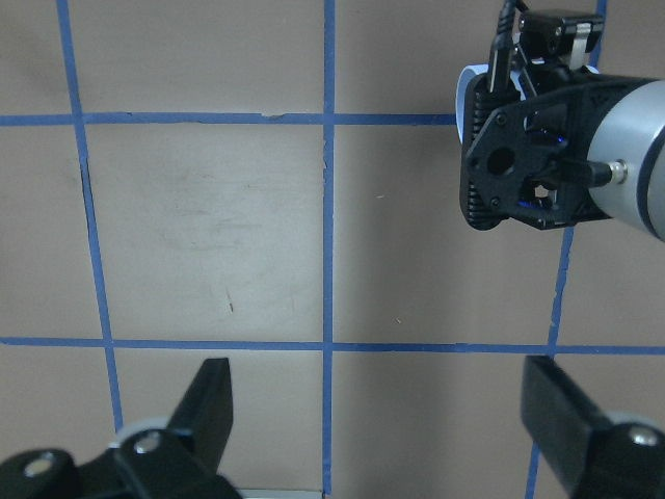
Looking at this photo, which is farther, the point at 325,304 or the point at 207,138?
the point at 325,304

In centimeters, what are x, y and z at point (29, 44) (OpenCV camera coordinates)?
(-28.9, -18.9, 44.9)

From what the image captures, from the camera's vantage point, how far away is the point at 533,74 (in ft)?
0.905

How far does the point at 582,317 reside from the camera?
51.3 centimetres

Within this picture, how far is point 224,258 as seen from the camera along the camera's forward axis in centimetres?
50.4

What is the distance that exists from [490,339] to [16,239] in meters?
0.510

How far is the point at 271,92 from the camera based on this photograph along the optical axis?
1.495 feet

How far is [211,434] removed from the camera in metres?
0.122

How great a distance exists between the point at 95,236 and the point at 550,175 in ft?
1.441

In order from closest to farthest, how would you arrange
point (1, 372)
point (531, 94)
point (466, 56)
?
point (531, 94) < point (466, 56) < point (1, 372)

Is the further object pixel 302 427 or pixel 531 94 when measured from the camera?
pixel 302 427

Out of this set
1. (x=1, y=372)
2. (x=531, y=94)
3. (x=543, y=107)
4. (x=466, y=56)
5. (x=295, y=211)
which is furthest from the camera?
(x=1, y=372)

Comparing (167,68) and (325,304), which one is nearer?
(167,68)

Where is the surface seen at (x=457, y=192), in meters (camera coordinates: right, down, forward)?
(0.115, -0.054, 0.478)

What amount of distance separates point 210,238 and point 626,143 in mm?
385

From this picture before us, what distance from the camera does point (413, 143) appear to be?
0.466 metres

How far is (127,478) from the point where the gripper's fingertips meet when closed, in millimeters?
87

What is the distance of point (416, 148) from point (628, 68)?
8.01 inches

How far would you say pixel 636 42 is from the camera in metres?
0.436

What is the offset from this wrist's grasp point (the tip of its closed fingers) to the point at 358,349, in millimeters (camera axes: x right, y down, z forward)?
(8, 72, 371)

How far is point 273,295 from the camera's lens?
1.688ft

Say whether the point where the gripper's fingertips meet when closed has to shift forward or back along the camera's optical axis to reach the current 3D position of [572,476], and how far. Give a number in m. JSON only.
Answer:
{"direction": "back", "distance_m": 0.049}

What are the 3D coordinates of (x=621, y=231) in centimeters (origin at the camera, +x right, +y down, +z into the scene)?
(28.1, -1.7, 48.6)

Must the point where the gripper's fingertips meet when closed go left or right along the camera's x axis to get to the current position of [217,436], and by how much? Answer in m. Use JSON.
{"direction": "left", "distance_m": 0.044}

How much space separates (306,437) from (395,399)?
0.114 m

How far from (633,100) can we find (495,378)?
1.233ft

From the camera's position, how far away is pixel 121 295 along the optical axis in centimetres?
51.9
